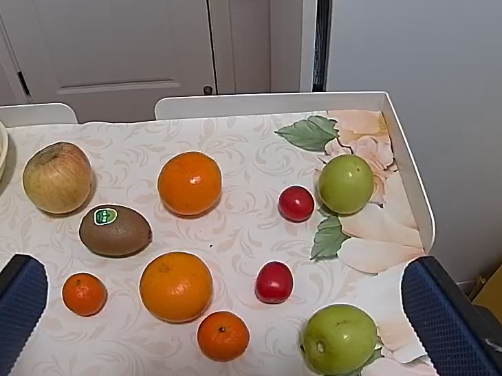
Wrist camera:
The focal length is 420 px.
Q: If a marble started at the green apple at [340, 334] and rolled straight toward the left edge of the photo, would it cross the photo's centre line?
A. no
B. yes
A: B
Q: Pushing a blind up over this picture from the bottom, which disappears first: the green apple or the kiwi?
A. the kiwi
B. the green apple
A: B
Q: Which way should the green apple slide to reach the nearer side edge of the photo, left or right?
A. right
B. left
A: A
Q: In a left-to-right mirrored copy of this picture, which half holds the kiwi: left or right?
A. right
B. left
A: A
